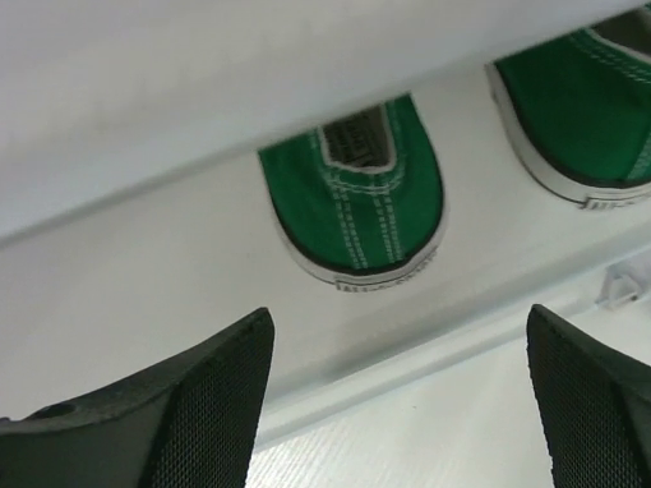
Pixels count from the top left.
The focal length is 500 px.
Question: What is the fingertip distance to the green shoe at (x=603, y=105) in mm?
Answer: 93 millimeters.

